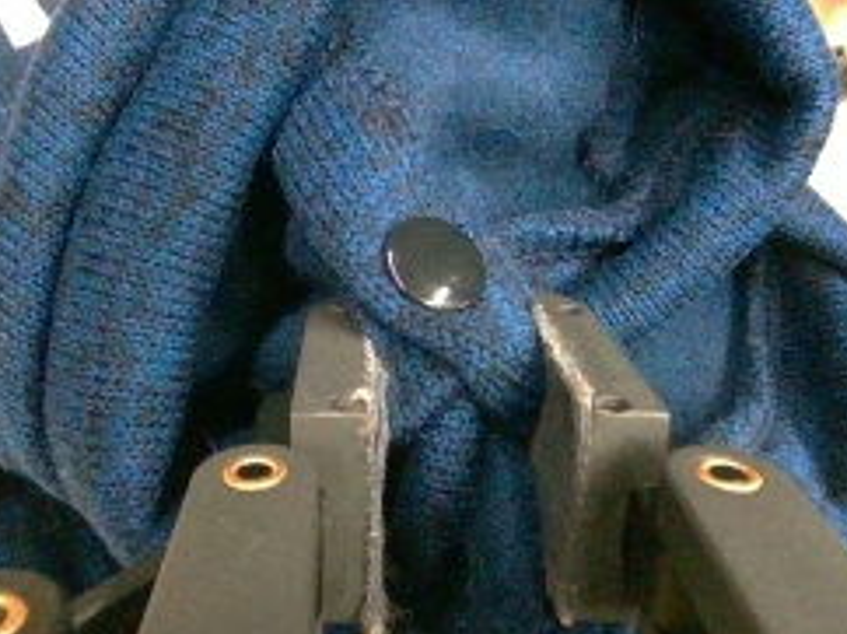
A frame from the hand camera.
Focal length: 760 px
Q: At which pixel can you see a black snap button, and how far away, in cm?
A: (435, 264), 8.9 cm
